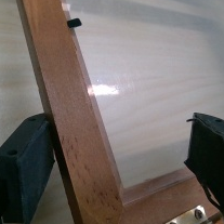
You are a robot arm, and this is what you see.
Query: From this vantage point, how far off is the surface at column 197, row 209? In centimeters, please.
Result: About 8.9 cm.
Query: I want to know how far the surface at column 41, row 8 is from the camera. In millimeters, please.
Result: About 98 mm.
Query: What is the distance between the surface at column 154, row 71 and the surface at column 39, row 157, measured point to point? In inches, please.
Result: About 5.8 in.
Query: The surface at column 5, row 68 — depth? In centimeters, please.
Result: About 13.2 cm.
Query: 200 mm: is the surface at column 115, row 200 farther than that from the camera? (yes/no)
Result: No.
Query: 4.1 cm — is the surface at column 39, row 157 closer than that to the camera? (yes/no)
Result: No.
